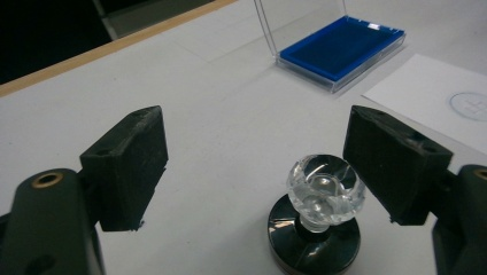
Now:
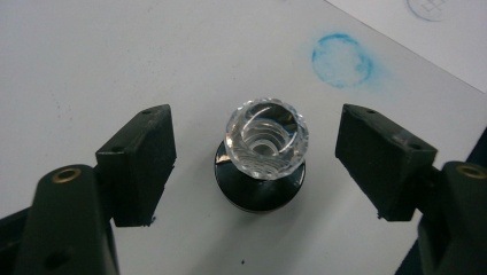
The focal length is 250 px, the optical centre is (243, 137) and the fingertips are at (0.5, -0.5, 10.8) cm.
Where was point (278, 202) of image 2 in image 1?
[333, 267]
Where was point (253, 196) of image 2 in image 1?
[306, 256]
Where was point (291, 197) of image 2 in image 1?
[346, 267]
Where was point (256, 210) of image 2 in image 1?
[308, 273]
